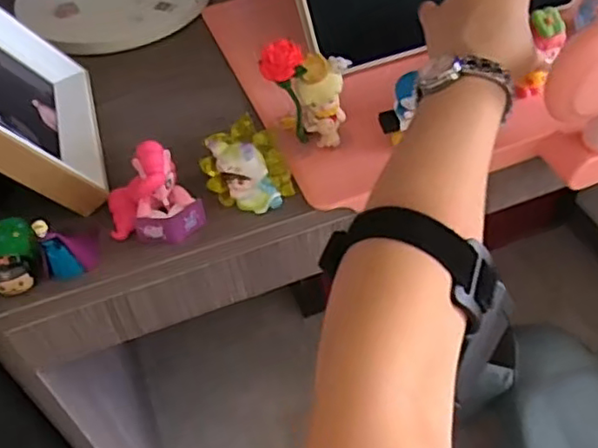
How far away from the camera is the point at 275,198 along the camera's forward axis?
477 millimetres

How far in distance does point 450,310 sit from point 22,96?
390mm

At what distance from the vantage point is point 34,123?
0.49 metres

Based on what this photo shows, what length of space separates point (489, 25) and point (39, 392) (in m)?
0.43

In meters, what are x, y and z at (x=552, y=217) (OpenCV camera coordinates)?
(0.516, -0.013, 1.325)

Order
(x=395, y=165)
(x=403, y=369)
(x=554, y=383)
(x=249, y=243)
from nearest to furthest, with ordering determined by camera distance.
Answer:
(x=403, y=369), (x=395, y=165), (x=249, y=243), (x=554, y=383)

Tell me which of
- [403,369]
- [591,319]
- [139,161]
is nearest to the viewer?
[403,369]

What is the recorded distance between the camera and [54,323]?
0.46 m

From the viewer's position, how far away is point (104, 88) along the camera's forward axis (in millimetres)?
574

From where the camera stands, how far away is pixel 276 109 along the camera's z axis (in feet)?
1.82

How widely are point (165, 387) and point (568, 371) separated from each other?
2.191 ft

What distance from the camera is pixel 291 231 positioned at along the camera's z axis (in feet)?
1.59

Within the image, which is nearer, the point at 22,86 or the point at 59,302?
the point at 59,302

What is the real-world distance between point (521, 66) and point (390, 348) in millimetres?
244

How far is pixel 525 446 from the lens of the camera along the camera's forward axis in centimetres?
85.2

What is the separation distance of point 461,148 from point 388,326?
0.13 m

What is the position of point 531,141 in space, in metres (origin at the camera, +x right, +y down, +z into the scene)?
(0.187, -0.067, 0.522)

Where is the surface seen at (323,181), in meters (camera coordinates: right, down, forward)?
(0.019, -0.034, 0.498)

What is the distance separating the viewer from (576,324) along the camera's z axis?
1.24 m

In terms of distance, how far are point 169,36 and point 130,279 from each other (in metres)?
0.29

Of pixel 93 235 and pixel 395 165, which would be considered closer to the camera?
pixel 395 165

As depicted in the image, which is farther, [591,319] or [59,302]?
[591,319]

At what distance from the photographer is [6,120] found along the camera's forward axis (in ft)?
1.52
